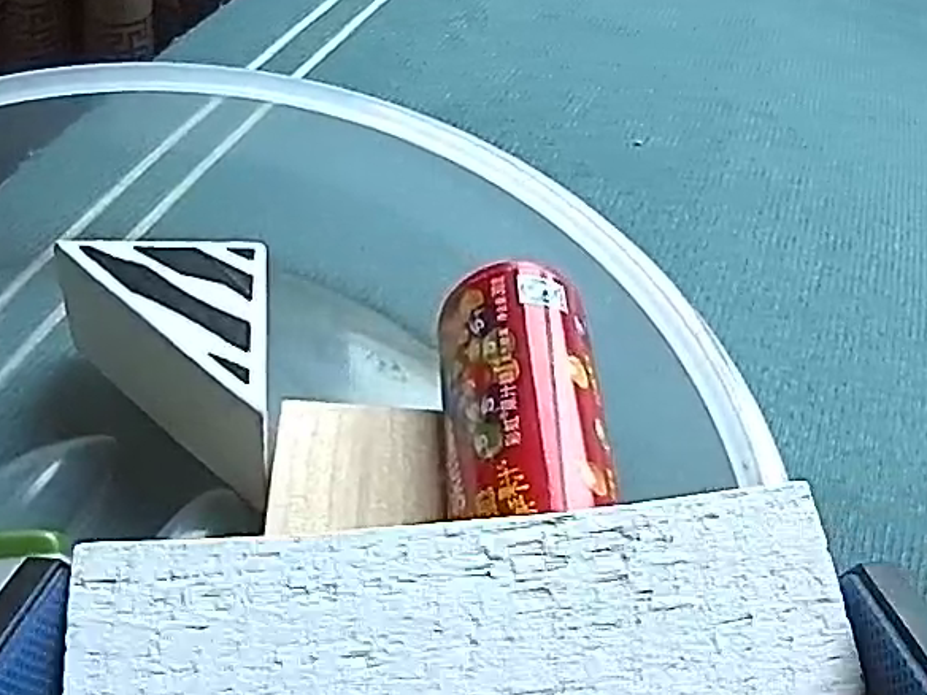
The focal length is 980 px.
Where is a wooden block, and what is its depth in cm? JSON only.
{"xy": [351, 473], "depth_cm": 16.3}
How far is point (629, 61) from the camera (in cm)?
32.1
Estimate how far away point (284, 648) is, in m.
0.099
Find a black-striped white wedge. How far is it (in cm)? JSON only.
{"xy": [176, 338], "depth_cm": 15.9}
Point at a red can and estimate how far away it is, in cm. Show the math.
Pixel: (526, 394)
Edges: (441, 392), (598, 384)
Span in the image = sqrt((598 - 441)^2 + (392 - 384)^2) = 157 px
Real span ≈ 2.6 cm
Distance from the camera = focal length * real span / span in the image = 980 * 2.6 / 157 = 16.2 cm
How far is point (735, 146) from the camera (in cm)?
28.8
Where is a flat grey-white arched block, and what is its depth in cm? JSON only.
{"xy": [454, 648], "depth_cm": 9.9}
